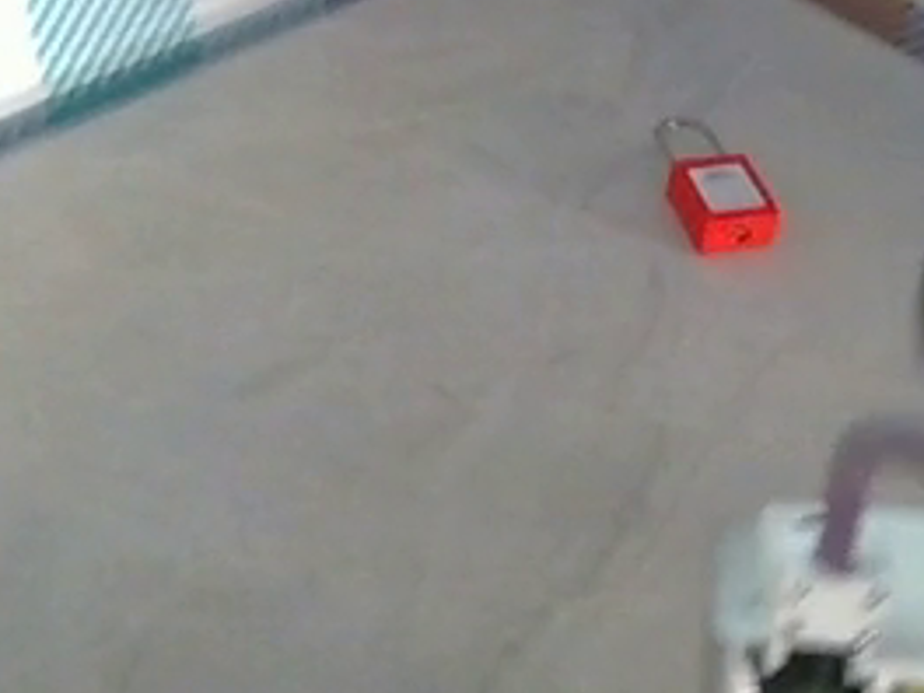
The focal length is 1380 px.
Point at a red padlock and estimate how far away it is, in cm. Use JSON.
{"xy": [719, 194], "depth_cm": 62.7}
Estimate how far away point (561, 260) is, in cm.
61.4
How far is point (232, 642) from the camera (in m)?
0.462
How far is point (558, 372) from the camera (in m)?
0.566
